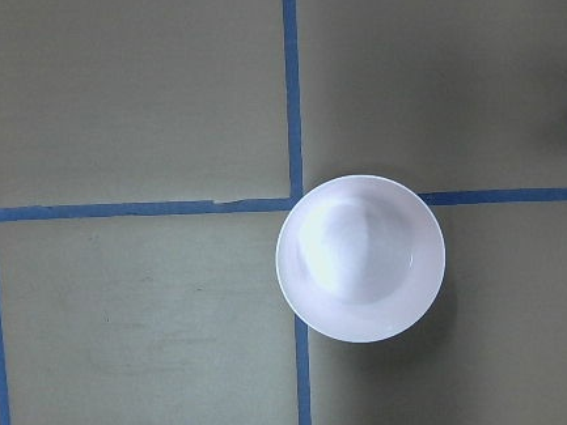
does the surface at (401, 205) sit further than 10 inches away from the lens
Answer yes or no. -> yes
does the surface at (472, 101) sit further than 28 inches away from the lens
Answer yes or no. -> no
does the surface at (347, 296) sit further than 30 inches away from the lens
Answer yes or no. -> no
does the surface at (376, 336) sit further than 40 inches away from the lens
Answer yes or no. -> no
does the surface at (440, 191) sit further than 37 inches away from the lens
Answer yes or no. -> no
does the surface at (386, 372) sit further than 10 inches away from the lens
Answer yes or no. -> yes
